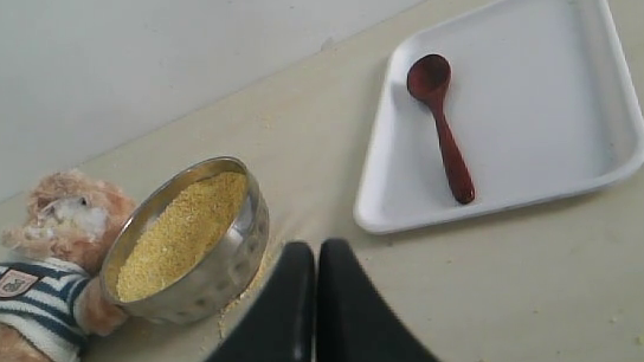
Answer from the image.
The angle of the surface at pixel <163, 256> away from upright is 73 degrees.
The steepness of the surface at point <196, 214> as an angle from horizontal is 20 degrees.
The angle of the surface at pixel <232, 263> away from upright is 17 degrees.
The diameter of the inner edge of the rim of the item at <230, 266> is 13.2 cm.
